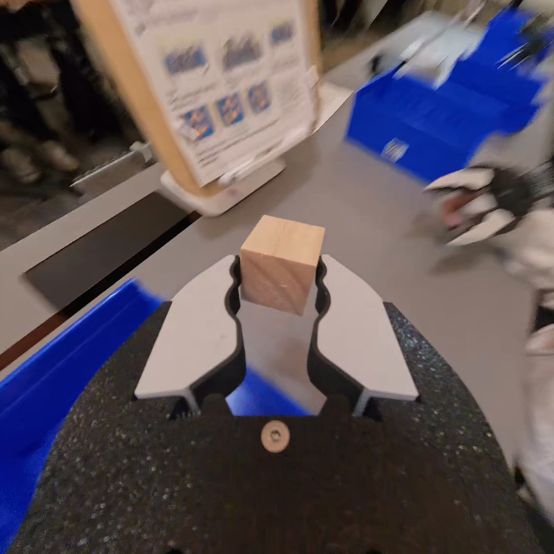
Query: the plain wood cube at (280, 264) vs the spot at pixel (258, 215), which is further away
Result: Looks like the spot at pixel (258, 215).
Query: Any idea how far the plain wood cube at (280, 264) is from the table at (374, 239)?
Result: Straight line: 0.391 m.
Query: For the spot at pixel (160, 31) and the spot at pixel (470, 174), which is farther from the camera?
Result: The spot at pixel (470, 174) is deeper.
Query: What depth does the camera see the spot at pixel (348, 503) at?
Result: Somewhere near 0.040 m.
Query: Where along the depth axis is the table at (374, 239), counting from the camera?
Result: The depth is 0.452 m.
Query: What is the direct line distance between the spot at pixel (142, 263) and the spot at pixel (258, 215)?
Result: Approximately 0.220 m.
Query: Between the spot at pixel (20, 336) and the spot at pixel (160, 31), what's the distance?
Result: Best guess: 0.409 m.
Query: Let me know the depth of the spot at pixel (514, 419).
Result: Roughly 0.317 m.
